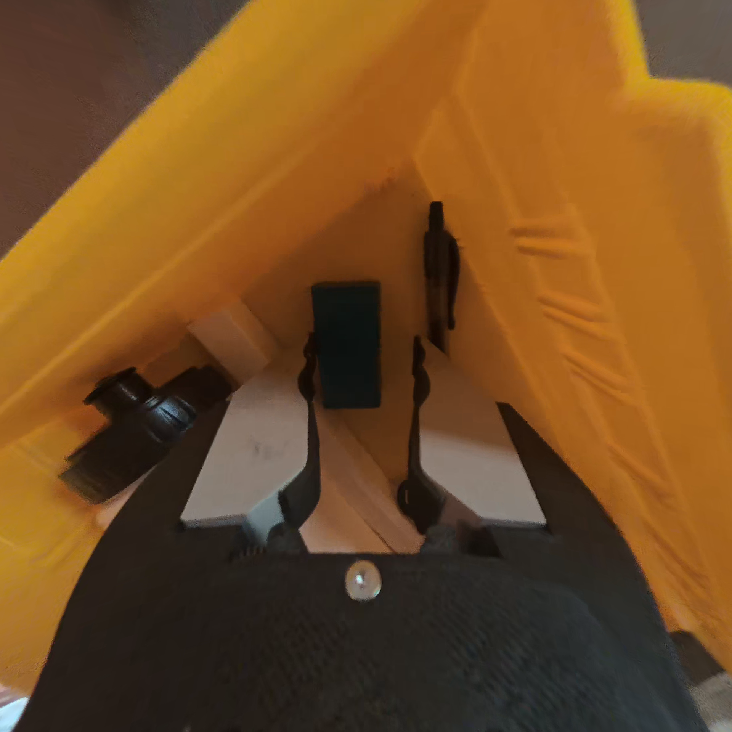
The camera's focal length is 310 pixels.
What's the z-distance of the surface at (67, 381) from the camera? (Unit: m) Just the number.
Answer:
0.098
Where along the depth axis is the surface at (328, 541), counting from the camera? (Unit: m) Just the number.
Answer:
0.156
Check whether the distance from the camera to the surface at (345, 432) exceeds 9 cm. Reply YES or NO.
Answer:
YES
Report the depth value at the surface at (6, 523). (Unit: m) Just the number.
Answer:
0.107
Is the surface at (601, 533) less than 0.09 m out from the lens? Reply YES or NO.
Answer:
YES
